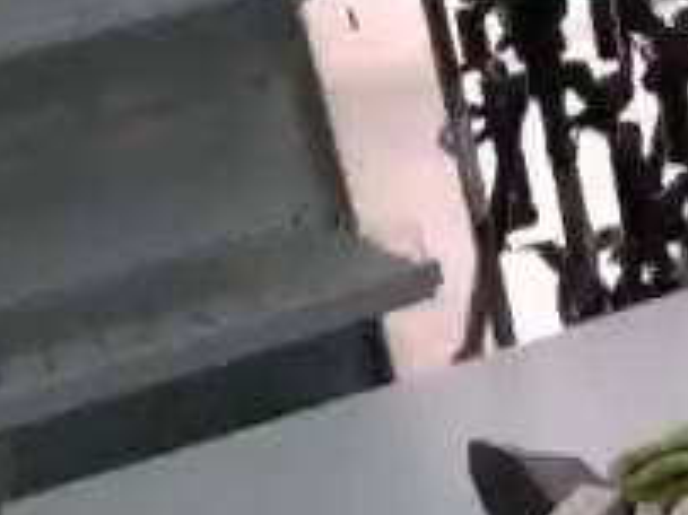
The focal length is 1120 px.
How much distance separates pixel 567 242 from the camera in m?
1.407

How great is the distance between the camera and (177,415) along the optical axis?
1.481 m

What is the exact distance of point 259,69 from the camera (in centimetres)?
150.3

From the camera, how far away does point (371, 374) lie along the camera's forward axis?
157.7 cm

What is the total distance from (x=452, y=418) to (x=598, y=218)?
32.98 inches

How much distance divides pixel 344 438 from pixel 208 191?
0.898 metres

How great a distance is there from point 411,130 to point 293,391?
40.8 centimetres

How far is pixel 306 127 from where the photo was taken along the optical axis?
153.4 cm

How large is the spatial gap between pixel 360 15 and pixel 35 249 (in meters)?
0.564

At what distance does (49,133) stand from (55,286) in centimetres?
20.2

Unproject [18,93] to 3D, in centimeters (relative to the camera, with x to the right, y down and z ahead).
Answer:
(-42.5, -21.4, 140.3)

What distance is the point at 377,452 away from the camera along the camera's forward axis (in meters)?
0.614

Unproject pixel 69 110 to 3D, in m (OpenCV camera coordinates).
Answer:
(-0.362, -0.194, 1.427)

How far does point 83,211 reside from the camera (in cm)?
145.1

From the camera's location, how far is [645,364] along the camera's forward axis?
66.0 cm

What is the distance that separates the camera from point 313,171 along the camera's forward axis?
1.547 metres

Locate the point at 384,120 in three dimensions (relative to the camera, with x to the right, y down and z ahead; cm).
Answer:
(5.1, -19.7, 161.2)
